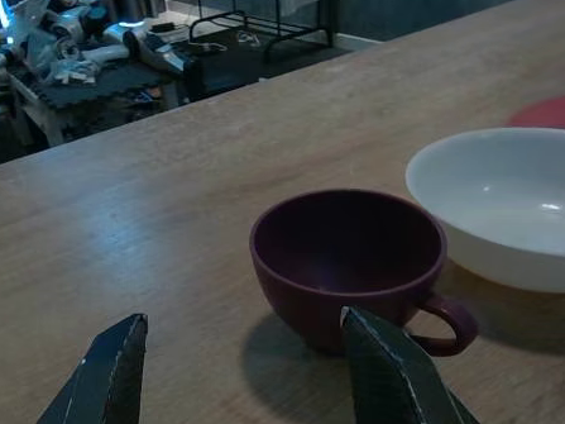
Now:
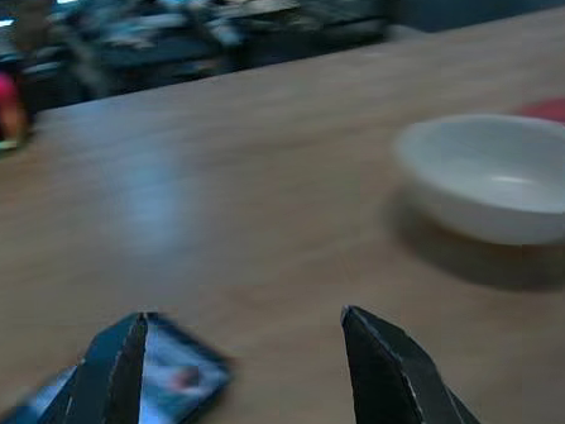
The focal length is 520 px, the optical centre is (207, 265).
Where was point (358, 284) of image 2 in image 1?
hidden
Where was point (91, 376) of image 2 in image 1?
on the gripper
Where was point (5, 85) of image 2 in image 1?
out of view
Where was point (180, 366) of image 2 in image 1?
out of view
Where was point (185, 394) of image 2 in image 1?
out of view
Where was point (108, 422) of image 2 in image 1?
on the gripper
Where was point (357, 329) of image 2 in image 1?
on the gripper
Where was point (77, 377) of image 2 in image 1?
on the gripper
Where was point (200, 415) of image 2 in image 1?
out of view
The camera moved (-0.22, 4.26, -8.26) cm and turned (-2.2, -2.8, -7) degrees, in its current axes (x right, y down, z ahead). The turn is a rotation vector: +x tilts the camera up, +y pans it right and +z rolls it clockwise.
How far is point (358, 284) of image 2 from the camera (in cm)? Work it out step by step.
Same point in image 1: hidden, so can't triangulate
Depth by eye ≈ 33.9 cm
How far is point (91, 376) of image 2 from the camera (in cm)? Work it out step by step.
Same point in image 1: it moves with the camera, so can't triangulate
Depth by eye ≈ 8.4 cm
